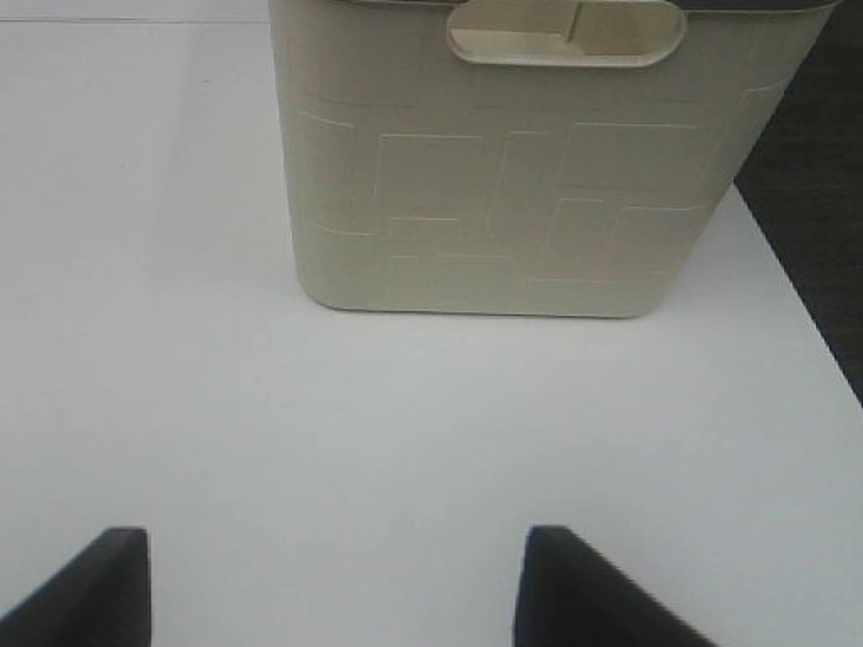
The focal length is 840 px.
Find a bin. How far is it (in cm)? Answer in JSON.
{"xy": [536, 184], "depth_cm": 40.5}
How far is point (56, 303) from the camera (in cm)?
48.7
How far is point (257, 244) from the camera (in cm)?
52.6
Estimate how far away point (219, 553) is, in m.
0.39
